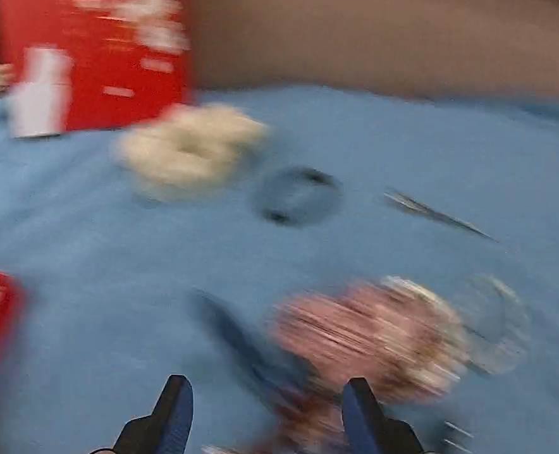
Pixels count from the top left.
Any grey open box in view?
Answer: no
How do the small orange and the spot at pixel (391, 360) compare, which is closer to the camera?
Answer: No small orange in view, so I can't say.
Give the pixel coordinates of a blue cloth.
Answer: (525, 417)
Point to a cream scrunchie, then give the depth in centimetres.
Answer: (191, 152), 31.7 cm
Find the thin metallic pin. Give the pixel, then the depth in centimetres.
Answer: (436, 214), 28.8 cm
